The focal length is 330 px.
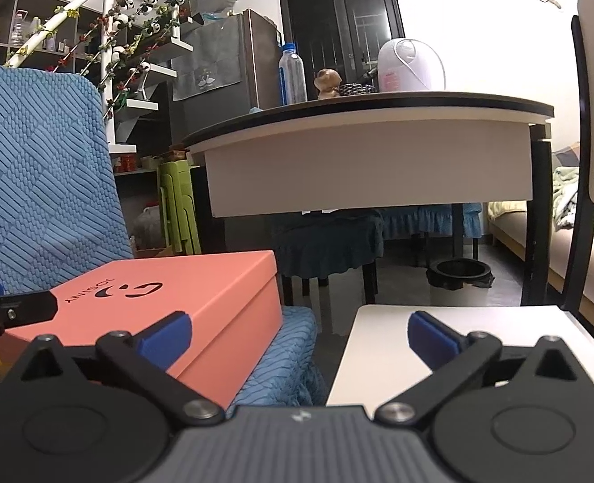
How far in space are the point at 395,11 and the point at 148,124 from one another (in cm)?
209.9

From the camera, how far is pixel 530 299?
0.567 metres

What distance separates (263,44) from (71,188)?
71.88 inches

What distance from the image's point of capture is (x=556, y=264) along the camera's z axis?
999mm

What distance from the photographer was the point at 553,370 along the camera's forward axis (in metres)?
0.065

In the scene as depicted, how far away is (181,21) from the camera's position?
1647mm

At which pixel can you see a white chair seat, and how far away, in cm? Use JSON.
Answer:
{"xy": [538, 324], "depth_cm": 39.1}

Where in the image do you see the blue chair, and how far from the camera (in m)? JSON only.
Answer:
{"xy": [35, 179], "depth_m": 0.417}

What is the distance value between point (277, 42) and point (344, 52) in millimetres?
515

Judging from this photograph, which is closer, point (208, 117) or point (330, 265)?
point (330, 265)

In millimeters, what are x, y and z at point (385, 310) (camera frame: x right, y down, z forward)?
(140, 110, 510)

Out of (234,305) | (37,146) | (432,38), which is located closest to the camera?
(234,305)

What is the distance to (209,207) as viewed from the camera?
2.379 feet

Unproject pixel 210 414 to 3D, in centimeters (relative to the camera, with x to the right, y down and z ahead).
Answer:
(-1.6, 3.3, 5.6)

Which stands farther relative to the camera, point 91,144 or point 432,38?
point 432,38

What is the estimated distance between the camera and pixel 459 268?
1.094 metres

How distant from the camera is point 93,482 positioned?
0.033 meters

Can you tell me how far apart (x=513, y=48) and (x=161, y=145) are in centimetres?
283.4

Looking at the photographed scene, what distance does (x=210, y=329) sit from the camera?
0.304 meters
